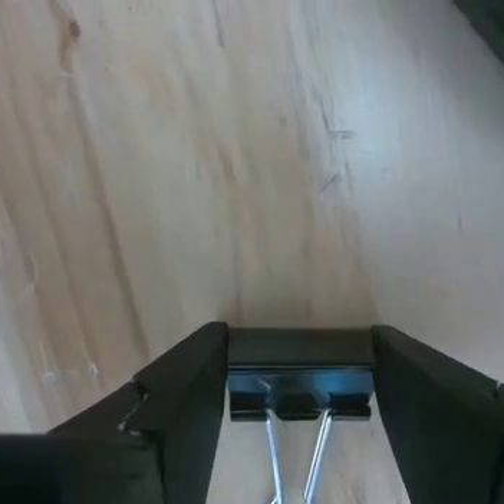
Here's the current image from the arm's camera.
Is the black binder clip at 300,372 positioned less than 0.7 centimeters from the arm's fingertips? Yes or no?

no

